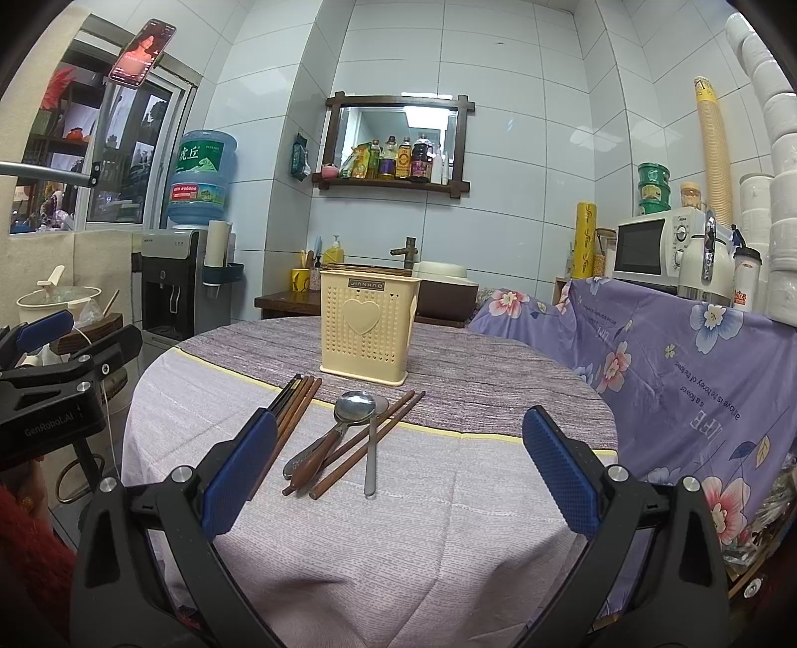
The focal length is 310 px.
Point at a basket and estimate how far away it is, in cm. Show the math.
Pixel: (366, 309)
Endpoints: (321, 322), (411, 332)
Apparent span = √((411 - 321)² + (332 - 322)²) = 91 px
Actual span ≈ 13.4 cm
Distance from the camera = focal length · actual span / apparent span = 310 · 13.4 / 91 = 45.6 cm
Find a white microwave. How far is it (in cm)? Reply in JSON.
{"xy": [651, 242], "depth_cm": 73.1}
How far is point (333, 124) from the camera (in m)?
1.349
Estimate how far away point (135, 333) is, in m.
0.124
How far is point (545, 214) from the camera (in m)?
1.342
